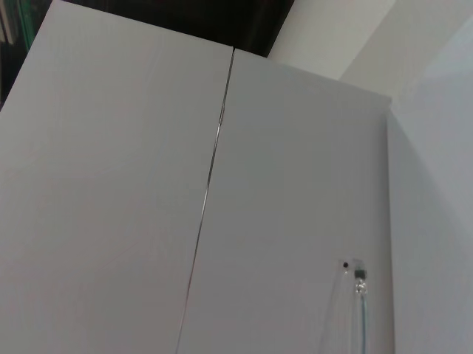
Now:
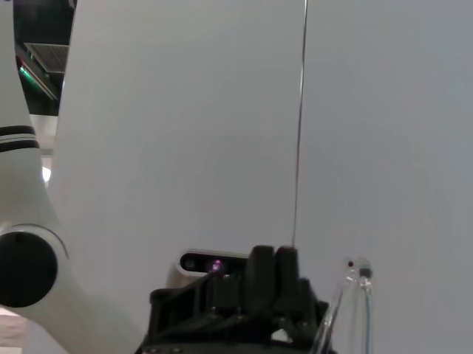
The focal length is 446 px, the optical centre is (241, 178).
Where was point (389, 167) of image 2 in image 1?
[270, 324]
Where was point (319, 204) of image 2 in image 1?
out of view
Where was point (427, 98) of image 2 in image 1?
[309, 262]
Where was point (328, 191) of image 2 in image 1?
[211, 343]
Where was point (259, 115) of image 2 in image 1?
[155, 258]
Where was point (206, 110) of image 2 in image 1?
[104, 247]
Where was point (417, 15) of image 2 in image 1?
[306, 189]
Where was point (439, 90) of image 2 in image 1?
[319, 256]
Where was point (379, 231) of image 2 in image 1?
out of view
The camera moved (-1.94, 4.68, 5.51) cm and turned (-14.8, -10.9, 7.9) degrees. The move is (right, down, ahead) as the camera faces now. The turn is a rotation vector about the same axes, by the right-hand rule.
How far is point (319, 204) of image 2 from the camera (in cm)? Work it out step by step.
Same point in image 1: out of view, so can't triangulate
Depth by eye ≈ 71.1 cm
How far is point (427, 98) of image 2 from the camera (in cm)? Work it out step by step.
Same point in image 1: (309, 262)
Lens distortion: small
Without the rotation = (309, 262) rotated by (14.8, 10.9, -7.9) degrees = (402, 130)
Disparity in y = 130 - 98 = 32 px
Pixels from centre = 130 - 178 = -48 px
Depth = (focal length · move down - pixels from centre · move ahead) / disparity = (446 · 4.68 - (-48) · 5.51) / 32 = (2087.28 - (-264.48)) / 32 = 2351.76 / 32 = 73.5 cm
